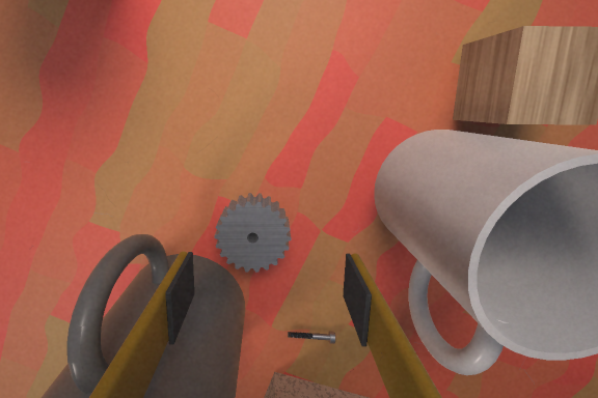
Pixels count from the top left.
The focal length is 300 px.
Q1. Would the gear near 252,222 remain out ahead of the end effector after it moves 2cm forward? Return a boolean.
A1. True

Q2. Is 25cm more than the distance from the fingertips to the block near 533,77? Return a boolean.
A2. True

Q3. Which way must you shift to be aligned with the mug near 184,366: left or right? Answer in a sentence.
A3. Relative to the end effector, the mug near 184,366 falls on the left.

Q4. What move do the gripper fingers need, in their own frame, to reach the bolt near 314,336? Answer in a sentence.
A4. The end effector reaches the bolt near 314,336 with its fingertips after moving 3.0cm right, 8.1cm down and 5.4cm forward.

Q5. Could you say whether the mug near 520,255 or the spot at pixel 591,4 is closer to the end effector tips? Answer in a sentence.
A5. Weighing the mug near 520,255 against the spot at pixel 591,4, the one closer to the hand is the mug near 520,255.

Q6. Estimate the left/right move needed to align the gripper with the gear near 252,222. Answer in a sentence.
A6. The horizontal offset in the image from the tool tip to the gear near 252,222 is 1.0cm left.

